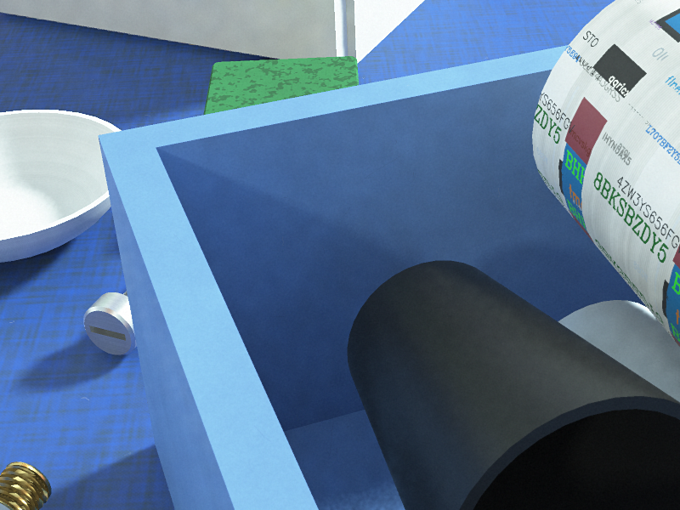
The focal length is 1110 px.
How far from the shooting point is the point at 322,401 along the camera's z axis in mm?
378

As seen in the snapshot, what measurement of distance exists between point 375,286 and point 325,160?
0.171ft

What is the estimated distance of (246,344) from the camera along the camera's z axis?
0.354 metres

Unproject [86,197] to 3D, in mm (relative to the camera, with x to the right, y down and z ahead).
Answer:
(-117, -26, 509)

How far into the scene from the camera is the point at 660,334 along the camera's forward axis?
1.020 ft

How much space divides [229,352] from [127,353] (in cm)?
19.6

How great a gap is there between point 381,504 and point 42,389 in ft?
0.453

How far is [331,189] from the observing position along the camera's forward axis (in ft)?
1.094

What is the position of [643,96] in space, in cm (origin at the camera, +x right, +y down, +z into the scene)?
(7.4, -3.8, 26.8)

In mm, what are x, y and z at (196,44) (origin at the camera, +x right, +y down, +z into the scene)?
(-84, -124, 654)

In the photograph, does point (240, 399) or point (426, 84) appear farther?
point (426, 84)

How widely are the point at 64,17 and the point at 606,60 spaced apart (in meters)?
0.482

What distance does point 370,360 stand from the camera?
0.280m

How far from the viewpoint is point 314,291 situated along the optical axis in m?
0.352

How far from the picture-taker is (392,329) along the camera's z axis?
0.906 feet

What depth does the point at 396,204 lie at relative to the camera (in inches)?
13.56

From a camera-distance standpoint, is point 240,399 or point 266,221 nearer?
point 240,399

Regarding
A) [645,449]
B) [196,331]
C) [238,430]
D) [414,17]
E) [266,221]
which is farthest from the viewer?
[414,17]

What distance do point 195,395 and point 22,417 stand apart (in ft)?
0.644

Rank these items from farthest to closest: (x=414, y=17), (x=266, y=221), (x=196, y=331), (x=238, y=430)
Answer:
(x=414, y=17) > (x=266, y=221) > (x=196, y=331) > (x=238, y=430)

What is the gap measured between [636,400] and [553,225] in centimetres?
15.6

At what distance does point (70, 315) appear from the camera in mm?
444

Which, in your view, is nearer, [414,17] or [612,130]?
[612,130]
